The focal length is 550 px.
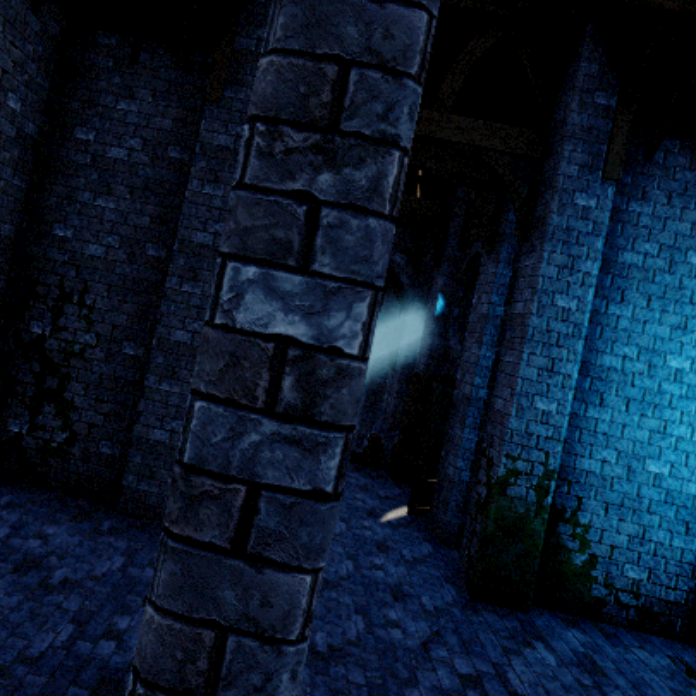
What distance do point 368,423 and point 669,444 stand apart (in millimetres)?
15161

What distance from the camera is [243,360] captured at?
1.53 metres

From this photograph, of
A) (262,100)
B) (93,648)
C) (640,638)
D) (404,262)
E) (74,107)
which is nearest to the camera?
(262,100)

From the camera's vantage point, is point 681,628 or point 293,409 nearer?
point 293,409

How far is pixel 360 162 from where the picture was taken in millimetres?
1525

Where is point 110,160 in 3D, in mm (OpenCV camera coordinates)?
(-3686, -2909, 7899)

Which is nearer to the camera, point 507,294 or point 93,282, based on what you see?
point 93,282

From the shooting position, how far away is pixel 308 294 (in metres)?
1.54

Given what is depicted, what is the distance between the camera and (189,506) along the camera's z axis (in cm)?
156

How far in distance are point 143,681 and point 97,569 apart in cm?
565

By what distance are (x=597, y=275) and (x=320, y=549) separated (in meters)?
8.09

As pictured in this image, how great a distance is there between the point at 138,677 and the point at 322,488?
2.48 ft

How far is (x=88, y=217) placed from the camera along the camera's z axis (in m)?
7.93

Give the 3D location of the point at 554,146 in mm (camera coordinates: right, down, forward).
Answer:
(3063, -3068, 8514)

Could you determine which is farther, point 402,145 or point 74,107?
point 74,107

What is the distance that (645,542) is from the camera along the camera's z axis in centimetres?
891

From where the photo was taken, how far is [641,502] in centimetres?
887

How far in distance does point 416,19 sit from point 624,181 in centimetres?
816

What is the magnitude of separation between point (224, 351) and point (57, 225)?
7.84 meters

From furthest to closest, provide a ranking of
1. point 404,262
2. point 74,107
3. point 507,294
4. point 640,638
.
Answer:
1. point 404,262
2. point 507,294
3. point 640,638
4. point 74,107

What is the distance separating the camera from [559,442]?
331 inches

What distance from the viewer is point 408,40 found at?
1524mm

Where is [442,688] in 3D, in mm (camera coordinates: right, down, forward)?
(921, 3489, 6272)
